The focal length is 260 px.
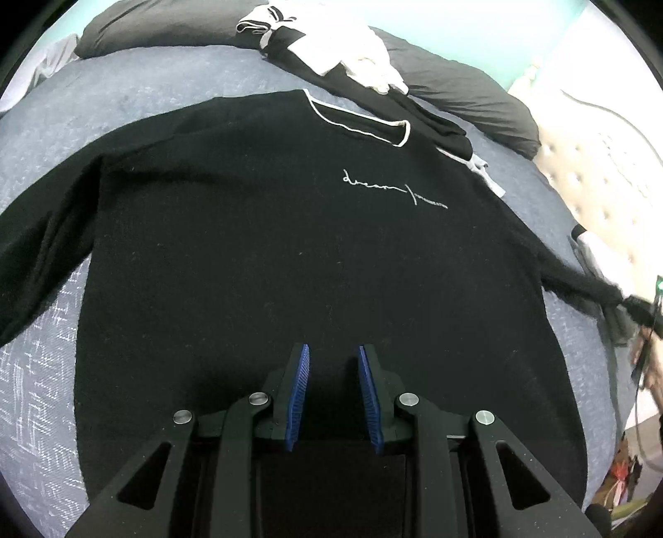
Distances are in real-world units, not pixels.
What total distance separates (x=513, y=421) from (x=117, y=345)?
0.272m

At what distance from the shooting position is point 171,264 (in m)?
0.119

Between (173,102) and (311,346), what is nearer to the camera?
(311,346)

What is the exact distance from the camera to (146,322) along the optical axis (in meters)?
0.102

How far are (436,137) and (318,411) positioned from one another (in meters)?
0.474

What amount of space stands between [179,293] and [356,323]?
9.9cm

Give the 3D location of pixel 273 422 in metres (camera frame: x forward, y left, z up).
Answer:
(0.068, 0.018, -0.043)

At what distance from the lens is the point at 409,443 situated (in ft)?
0.202

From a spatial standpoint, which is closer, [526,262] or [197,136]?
[197,136]

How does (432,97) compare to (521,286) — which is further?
(432,97)

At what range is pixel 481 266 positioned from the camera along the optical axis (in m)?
0.225

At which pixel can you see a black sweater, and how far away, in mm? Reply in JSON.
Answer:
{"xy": [290, 248], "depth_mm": 154}

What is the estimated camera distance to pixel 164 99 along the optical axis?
0.212 metres

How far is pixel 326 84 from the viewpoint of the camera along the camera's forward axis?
386 millimetres

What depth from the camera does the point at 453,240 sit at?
0.743ft

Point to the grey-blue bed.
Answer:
(37, 373)

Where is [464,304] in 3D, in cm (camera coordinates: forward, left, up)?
(18.7, -10.7, -1.8)

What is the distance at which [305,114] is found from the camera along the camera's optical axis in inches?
9.99

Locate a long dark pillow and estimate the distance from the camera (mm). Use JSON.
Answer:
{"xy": [464, 95], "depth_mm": 610}

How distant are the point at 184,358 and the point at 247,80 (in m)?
0.421
